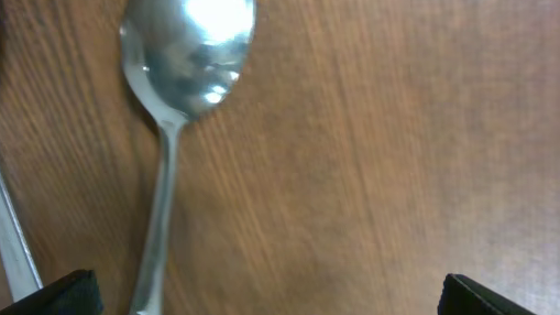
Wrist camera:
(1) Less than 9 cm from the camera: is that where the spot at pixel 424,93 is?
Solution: no
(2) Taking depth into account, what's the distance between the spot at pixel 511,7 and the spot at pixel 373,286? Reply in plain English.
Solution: The spot at pixel 511,7 and the spot at pixel 373,286 sit about 12.1 cm from each other.
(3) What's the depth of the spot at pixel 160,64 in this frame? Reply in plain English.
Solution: From the lens, the spot at pixel 160,64 is about 12.4 cm away.
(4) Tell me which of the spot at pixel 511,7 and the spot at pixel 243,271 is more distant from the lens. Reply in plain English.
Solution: Of the two, the spot at pixel 511,7 and the spot at pixel 243,271, the farther is the spot at pixel 243,271.
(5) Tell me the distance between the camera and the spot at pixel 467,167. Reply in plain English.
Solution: The spot at pixel 467,167 sits 14.1 cm from the camera.
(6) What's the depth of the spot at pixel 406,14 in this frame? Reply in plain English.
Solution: The spot at pixel 406,14 sits 12.1 cm from the camera.
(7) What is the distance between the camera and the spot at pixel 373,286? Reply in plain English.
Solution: The scene depth at the spot at pixel 373,286 is 16.2 cm.
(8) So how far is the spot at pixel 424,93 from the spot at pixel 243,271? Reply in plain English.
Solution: From the spot at pixel 424,93 to the spot at pixel 243,271 it is 10.6 cm.
